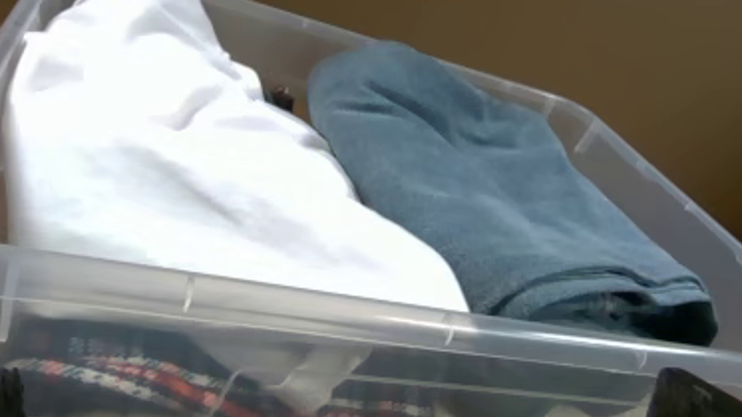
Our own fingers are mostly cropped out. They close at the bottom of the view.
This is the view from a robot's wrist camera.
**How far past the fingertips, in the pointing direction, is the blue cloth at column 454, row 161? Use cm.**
Along the tool axis, the blue cloth at column 454, row 161 sits beyond the tool tip by 24.2 centimetres.

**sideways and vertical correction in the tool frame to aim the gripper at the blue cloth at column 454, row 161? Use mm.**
To line the gripper up with the blue cloth at column 454, row 161 in its own frame, it should move 59 millimetres to the right and 75 millimetres down.

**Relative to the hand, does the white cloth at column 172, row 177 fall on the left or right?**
To bring the tool in line with the white cloth at column 172, row 177, nudge it left.

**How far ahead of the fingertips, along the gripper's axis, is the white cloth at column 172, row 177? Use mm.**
Measured along the approach axis, the fingertips are short of the white cloth at column 172, row 177 by 133 millimetres.

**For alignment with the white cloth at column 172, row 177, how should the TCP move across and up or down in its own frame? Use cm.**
To line the gripper up with the white cloth at column 172, row 177 in its own frame, it should move 6.0 centimetres to the left and 3.0 centimetres down.

